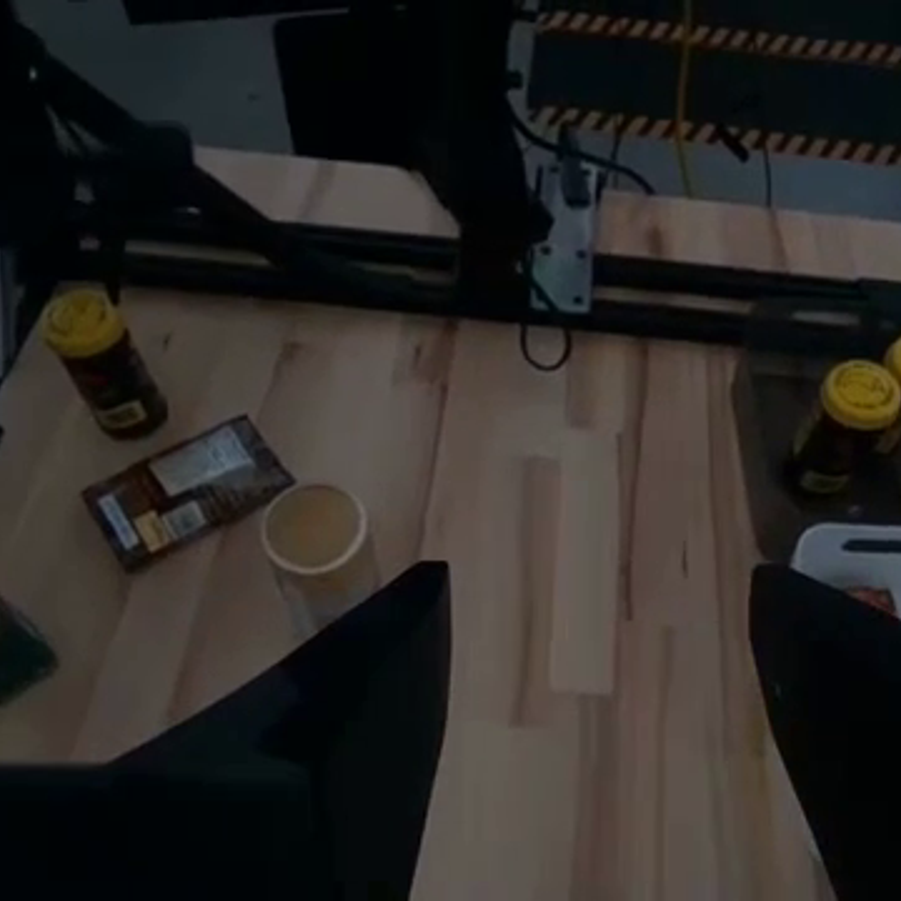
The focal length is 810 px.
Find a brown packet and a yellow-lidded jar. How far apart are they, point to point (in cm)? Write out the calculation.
Brown packet: at (191, 489), depth ~ 56.4 cm
Yellow-lidded jar: at (859, 396), depth ~ 52.7 cm
Gap in the image plane ~ 45.6 cm
Depth gap = 56.4 - 52.7 = 3.7 cm
Total distance = sqrt(gap in the image plane**2 + depth gap**2) = sqrt(45.6**2 + 3.7**2) = 45.7 cm
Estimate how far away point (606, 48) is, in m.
2.626
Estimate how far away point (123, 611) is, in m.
0.523
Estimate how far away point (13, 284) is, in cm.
63.0
